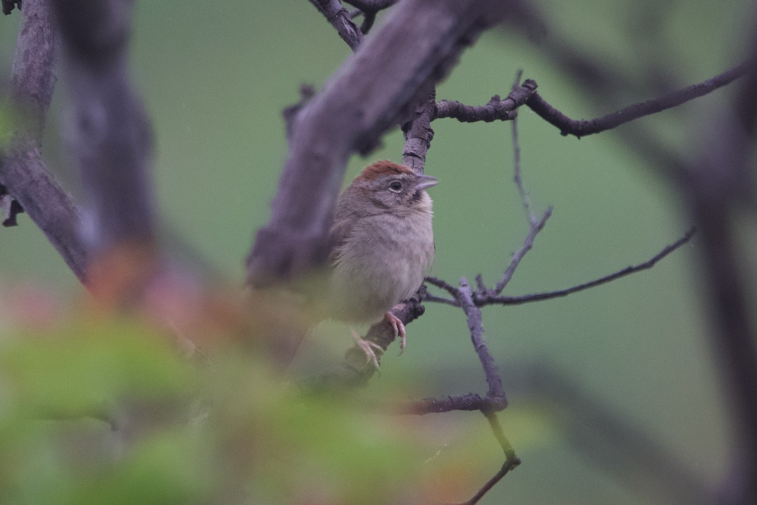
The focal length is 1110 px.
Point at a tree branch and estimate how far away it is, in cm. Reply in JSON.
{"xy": [583, 286], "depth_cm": 50.4}
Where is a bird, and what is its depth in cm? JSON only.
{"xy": [379, 247], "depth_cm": 59.2}
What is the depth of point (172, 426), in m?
0.324
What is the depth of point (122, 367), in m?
0.318
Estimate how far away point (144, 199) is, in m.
0.328
